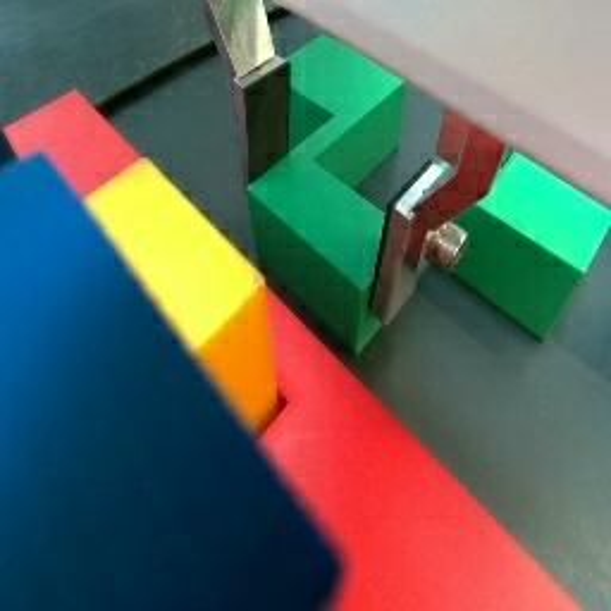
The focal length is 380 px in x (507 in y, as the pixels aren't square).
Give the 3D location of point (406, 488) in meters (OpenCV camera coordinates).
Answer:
(0.020, 0.025, 0.069)

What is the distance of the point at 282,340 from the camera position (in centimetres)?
8.6

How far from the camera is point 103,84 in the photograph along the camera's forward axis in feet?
0.772

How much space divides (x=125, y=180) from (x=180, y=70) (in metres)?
0.229

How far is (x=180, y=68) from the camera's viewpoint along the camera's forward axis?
0.879 ft

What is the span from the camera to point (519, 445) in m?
0.127

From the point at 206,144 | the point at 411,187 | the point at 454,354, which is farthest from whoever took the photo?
the point at 206,144

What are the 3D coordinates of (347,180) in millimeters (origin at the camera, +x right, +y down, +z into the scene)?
(24, -48, 187)

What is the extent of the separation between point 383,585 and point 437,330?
10.2cm

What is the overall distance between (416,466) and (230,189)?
6.21 inches

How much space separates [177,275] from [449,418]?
0.357 feet

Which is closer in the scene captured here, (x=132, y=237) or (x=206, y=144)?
(x=132, y=237)

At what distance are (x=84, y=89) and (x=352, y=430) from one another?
0.797 feet

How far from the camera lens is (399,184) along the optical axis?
7.69 inches

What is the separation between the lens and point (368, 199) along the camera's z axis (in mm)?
191

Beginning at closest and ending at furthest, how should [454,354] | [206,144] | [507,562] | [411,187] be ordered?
[507,562] < [411,187] < [454,354] < [206,144]

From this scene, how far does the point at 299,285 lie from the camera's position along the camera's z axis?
0.168m

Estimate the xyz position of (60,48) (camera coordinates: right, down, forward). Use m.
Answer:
(-0.143, -0.117, 0.223)

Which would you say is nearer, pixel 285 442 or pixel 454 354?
pixel 285 442

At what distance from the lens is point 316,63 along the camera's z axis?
0.221 metres

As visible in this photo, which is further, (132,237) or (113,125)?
(113,125)

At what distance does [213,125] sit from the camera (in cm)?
23.0

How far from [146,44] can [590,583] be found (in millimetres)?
301
